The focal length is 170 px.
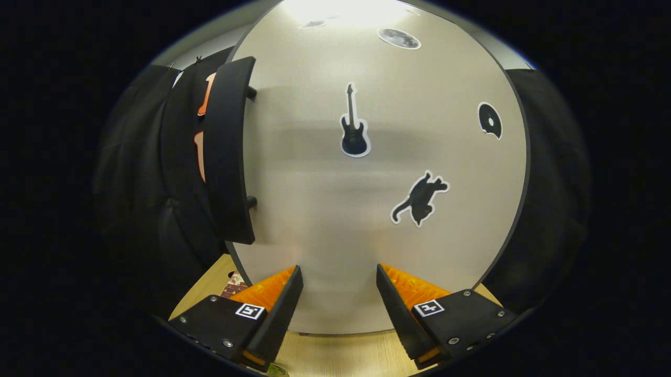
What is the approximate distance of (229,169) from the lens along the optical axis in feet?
0.298

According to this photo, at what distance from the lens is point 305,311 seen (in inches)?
7.23

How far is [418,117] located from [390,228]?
117 millimetres

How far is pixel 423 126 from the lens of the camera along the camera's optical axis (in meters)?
0.123

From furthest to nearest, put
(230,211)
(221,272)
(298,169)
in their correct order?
(221,272) > (298,169) > (230,211)

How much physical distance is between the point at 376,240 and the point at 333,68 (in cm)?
18.2

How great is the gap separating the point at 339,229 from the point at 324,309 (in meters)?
0.155

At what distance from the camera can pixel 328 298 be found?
173mm

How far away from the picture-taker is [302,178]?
0.435 ft

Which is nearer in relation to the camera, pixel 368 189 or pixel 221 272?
pixel 368 189

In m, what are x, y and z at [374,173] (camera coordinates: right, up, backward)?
(0.030, 0.018, -0.133)

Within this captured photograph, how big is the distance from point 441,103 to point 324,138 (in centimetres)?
12.1

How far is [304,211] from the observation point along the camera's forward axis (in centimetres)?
14.0

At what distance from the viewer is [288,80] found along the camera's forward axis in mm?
108

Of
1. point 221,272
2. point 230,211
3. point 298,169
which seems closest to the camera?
point 230,211

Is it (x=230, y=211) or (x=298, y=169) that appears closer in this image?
(x=230, y=211)

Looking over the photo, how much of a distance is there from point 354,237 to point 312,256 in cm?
4.7

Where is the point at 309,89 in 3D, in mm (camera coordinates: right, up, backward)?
(-23, 96, -112)

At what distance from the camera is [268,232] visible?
14.5 cm

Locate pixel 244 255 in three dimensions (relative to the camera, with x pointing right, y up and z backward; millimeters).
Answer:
(-102, -79, -153)

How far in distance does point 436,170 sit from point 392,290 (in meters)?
0.122

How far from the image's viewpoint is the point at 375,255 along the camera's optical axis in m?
0.154

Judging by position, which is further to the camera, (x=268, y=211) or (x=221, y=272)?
(x=221, y=272)
